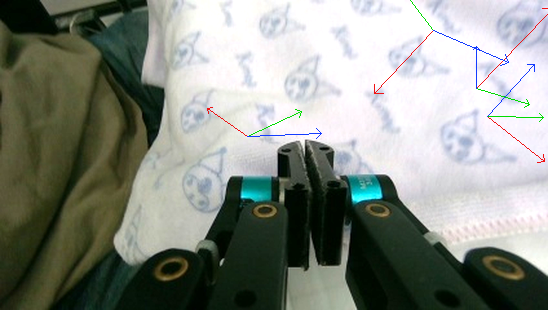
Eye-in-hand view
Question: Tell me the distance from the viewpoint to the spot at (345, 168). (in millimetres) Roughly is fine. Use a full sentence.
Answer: The distance from the camera to the spot at (345, 168) is 113 mm.

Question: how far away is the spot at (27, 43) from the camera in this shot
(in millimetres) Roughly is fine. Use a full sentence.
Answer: The z-distance from the camera to the spot at (27, 43) is 246 mm.

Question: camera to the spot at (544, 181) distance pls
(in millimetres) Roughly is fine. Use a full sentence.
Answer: Measured from the camera, the spot at (544, 181) is 109 mm away.

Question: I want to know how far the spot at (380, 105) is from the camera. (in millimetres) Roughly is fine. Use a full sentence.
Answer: The spot at (380, 105) appears at a camera distance of 135 mm.

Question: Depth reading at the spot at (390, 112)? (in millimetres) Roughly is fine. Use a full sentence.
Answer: From the lens, the spot at (390, 112) is about 132 mm away.

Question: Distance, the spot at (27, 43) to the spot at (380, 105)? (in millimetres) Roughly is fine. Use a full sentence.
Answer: The actual distance between the spot at (27, 43) and the spot at (380, 105) is close to 300 mm.

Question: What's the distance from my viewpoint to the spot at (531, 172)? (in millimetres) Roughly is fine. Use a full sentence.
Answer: The spot at (531, 172) appears at a camera distance of 112 mm.

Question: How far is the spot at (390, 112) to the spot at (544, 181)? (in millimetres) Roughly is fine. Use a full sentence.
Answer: The straight-line distance between the spot at (390, 112) and the spot at (544, 181) is 63 mm.

